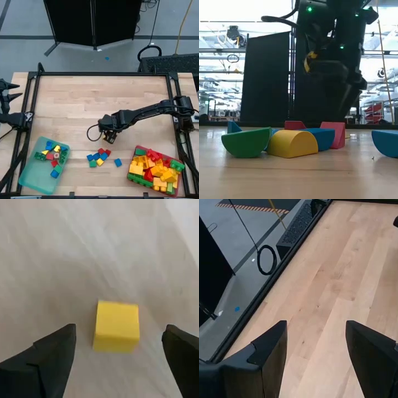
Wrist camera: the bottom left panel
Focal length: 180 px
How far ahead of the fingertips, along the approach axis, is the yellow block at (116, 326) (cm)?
The approach depth from the fingertips to the yellow block at (116, 326) is about 1.5cm.
